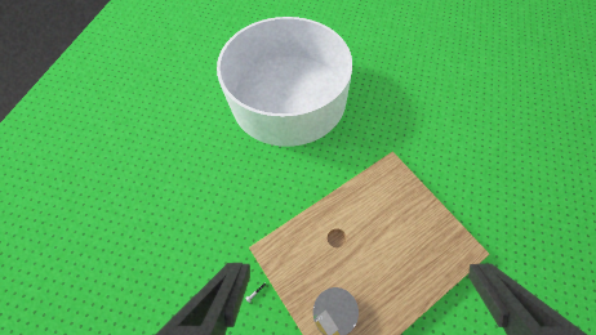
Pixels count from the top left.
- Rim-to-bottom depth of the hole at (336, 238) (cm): 1.2 cm
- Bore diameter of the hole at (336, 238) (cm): 2.1 cm
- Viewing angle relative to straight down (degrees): 28 deg
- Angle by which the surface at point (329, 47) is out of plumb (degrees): 3 deg
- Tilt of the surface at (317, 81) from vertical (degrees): 90 deg
